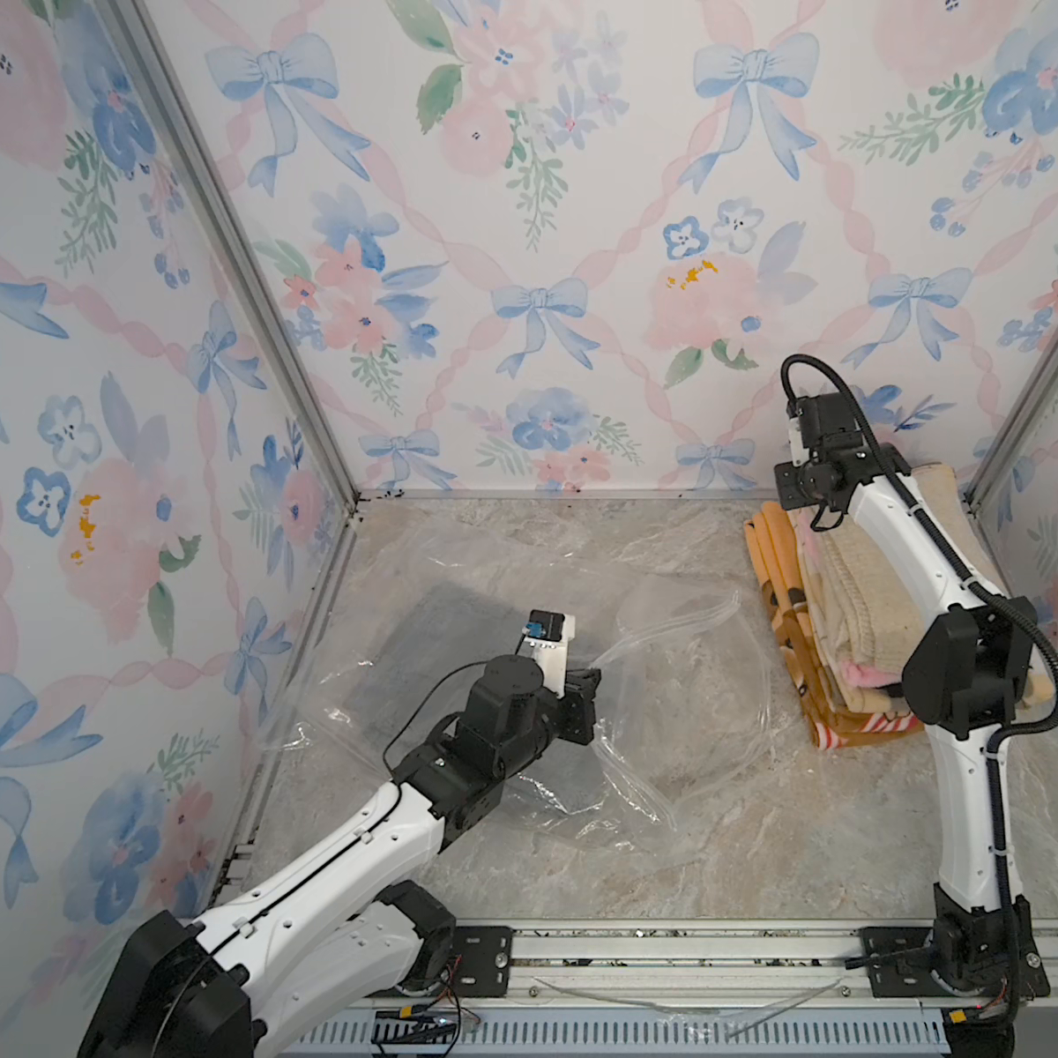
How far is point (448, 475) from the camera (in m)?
1.247
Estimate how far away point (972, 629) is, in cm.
58.4
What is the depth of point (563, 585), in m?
1.106
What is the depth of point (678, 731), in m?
0.947
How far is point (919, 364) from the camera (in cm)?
106.4
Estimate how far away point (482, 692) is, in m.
0.597
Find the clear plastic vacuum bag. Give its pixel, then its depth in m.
(687, 681), 0.995 m
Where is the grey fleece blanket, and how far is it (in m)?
(425, 636), 0.989 m
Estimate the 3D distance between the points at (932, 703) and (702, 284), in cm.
65.9
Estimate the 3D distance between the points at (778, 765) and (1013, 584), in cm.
59.3
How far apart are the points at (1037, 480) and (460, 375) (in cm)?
98.9
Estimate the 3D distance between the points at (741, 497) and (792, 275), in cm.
42.2
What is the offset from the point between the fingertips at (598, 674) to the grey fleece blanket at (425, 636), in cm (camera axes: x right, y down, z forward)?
-26.7, -2.8, 17.7
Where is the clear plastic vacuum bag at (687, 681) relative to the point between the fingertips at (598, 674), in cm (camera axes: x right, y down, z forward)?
12.7, 4.0, 18.2
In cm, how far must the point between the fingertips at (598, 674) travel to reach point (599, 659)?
2.8
